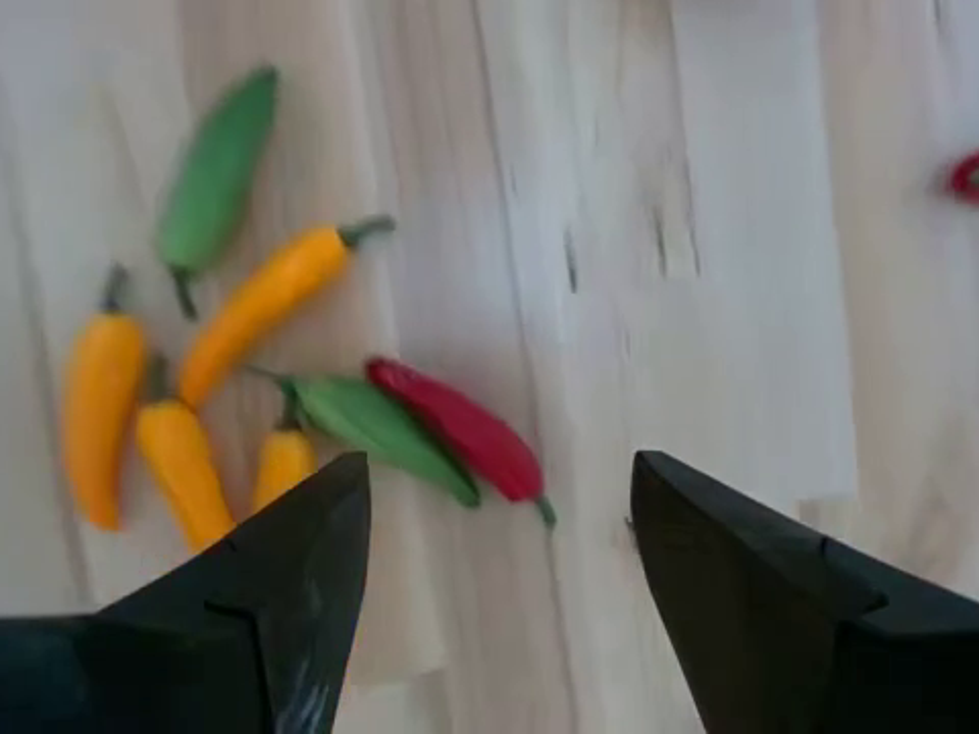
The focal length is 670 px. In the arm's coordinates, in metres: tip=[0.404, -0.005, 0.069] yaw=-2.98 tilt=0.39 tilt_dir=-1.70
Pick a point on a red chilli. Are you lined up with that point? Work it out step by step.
Red chilli: pixel (480, 437)
Going straight down, the gripper lands at: (453, 446)
Gap right in the image: about 0.007 m
Gap up in the image: about 0.003 m
Image right, in the arm's axes = (cos(yaw), sin(yaw)) = (cos(-2.98), sin(-2.98)) = (-0.987, -0.161)
Image up, in the arm's axes = (-sin(yaw), cos(yaw)) = (0.161, -0.987)
Move = gap right * image right + gap up * image up = 0.007 * (-0.987, -0.161) + 0.003 * (0.161, -0.987) = (-0.006, -0.004) m
New position = tip + move = (0.404, -0.005) + (-0.006, -0.004) = (0.398, -0.009) m
Length of the move = sqrt((-0.006)^2 + (-0.004)^2) = 0.007 m
Lined up (within 0.02 m)? 0.007 < 0.02, so yes
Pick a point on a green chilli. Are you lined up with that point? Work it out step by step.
Green chilli: pixel (202, 215)
Going straight down, the gripper lands at: (453, 446)
Gap right in the image: about -0.062 m
Gap up in the image: about 0.057 m
Image right, in the arm's axes = (cos(yaw), sin(yaw)) = (cos(-2.98), sin(-2.98)) = (-0.987, -0.161)
Image up, in the arm's axes = (-sin(yaw), cos(yaw)) = (0.161, -0.987)
Move = gap right * image right + gap up * image up = -0.062 * (-0.987, -0.161) + 0.057 * (0.161, -0.987) = (0.070, -0.046) m
New position = tip + move = (0.404, -0.005) + (0.070, -0.046) = (0.474, -0.051) m
Length of the move = sqrt(0.070^2 + (-0.046)^2) = 0.084 m
Lined up (within 0.02 m)? 0.084 >= 0.02, so no
